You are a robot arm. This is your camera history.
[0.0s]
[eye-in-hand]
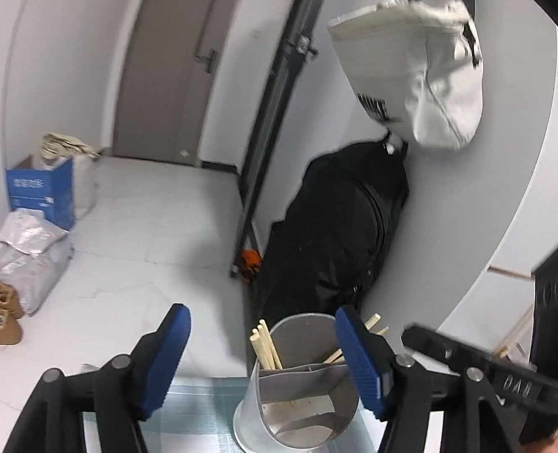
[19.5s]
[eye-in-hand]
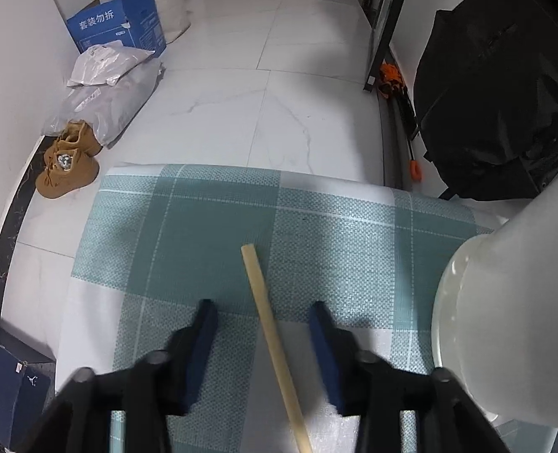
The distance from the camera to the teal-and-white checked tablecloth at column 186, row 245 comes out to 0.131 metres.
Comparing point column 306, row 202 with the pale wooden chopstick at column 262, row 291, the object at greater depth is point column 306, row 202.
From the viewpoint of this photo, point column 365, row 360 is 0.075 metres away.
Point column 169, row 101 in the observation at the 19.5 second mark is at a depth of 0.752 metres.
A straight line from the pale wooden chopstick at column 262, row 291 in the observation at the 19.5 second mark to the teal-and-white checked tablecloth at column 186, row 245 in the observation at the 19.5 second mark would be 0.047 metres long.
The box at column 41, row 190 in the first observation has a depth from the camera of 0.734 metres.
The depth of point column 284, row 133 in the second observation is 0.704 metres.
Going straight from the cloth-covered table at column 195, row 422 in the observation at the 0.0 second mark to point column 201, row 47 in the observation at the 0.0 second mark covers 2.387 metres.
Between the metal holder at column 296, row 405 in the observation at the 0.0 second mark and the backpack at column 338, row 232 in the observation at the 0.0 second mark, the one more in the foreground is the metal holder.
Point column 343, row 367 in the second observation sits 0.073 metres from the camera.
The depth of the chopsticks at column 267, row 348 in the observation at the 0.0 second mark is 0.194 metres.
